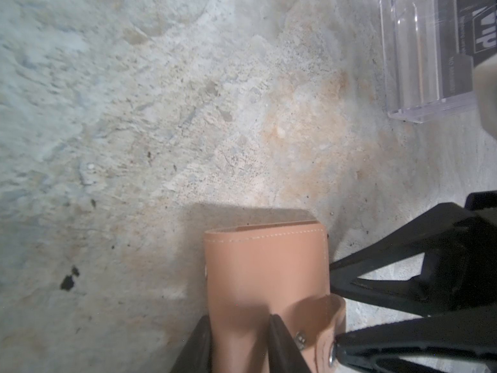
the black card at pixel x=474, y=30 depth along approach from the jaw tips: 0.14 m.
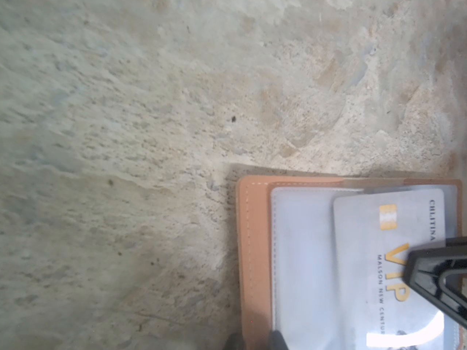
the VIP card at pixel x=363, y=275 depth along approach from the jaw tips: 0.03 m.
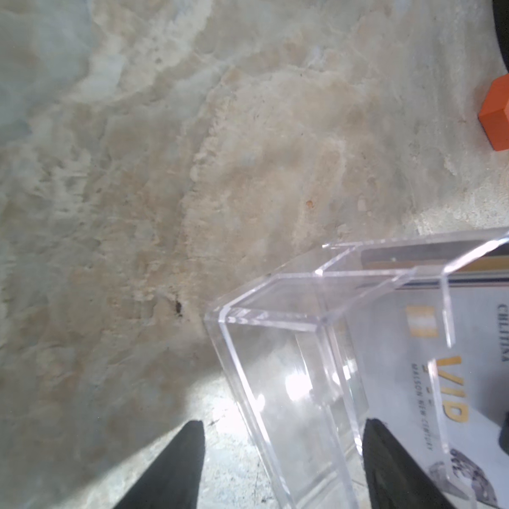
the orange block depth along approach from the jaw tips: 0.13 m.
